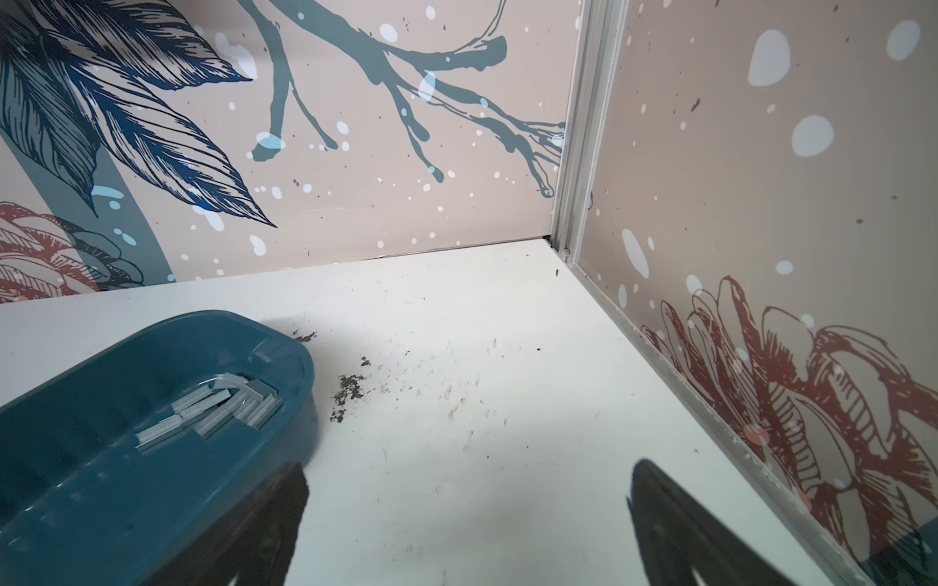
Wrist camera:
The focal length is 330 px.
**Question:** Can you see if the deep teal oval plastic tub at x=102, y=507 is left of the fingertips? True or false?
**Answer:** true

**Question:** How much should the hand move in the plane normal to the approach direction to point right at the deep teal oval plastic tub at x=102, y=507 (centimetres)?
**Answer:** left 23.7; down 12.9

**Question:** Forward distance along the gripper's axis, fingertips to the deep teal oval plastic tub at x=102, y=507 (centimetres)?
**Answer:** 7.2

